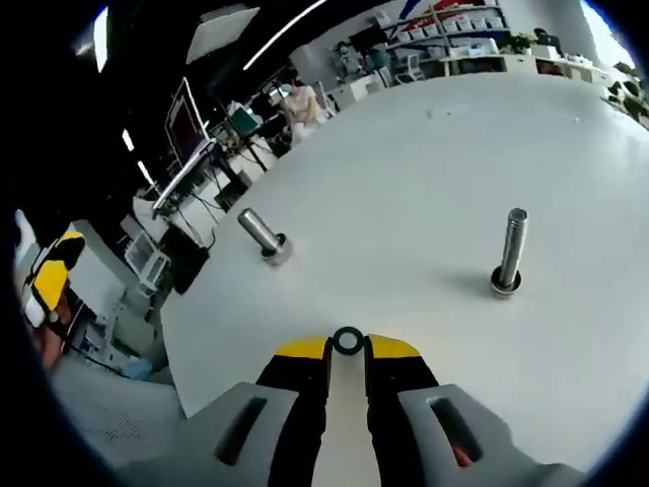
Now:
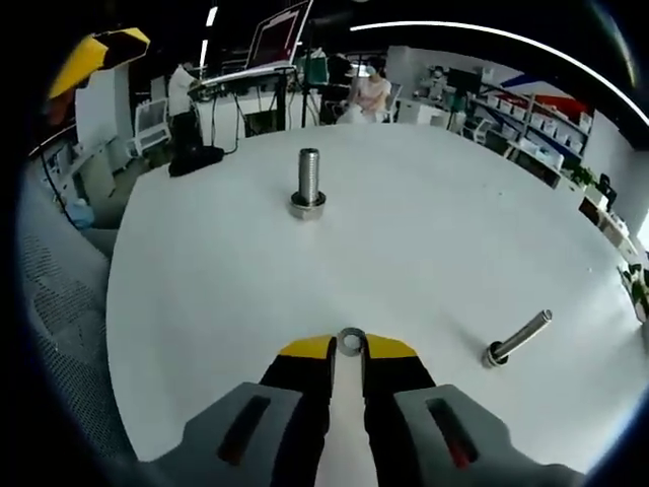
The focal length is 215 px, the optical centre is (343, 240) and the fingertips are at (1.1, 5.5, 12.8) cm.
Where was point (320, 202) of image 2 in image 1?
[283, 241]
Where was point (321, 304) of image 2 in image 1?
[316, 324]
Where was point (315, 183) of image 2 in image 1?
[267, 231]
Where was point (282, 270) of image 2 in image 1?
[278, 315]
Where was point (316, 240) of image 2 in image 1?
[295, 274]
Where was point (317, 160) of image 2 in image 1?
[255, 215]
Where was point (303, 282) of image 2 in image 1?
[296, 315]
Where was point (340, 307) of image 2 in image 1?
[331, 317]
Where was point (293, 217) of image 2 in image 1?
[271, 267]
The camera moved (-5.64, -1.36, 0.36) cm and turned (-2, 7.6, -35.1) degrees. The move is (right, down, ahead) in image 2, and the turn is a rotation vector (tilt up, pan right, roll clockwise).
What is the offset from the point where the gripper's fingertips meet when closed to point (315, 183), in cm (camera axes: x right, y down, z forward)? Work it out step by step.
Match in image 1: (267, 231)
Lens distortion: small
Corrected for the turn = (267, 231) rotated by (2, -7.6, 35.1) degrees = (257, 170)
Shift in x = 257 - 315 = -58 px
Pixels from centre = 257 - 343 = -86 px
Depth = (focal length * move right - pixels from centre * move ahead) / shift = (215 * (-5.64) - (-86) * 0.36) / (-58) = (-1212.6 - (-30.96)) / (-58) = -1181.64 / (-58) = 20.4 cm
Right of the camera: about -2.7 cm
Down from the camera: about -5.6 cm
Offset = (right, down, depth) - fingertips = (-2.7, -5.6, 20.4) - (1.1, 5.5, 12.8) = (-3.8, -11.1, 7.6) cm
Is that point where the fingertips would close? no
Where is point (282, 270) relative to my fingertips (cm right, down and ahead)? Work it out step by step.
Match in image 1: (278, 315)
Lens distortion: too large to triangulate
Estimated depth: about 16.1 cm
Right of the camera: about -4.7 cm
Down from the camera: about 2.4 cm
Offset = (right, down, depth) - fingertips = (-4.7, 2.4, 16.1) - (1.1, 5.5, 12.8) = (-5.8, -3.1, 3.3) cm
Is that point where the fingertips would close? no
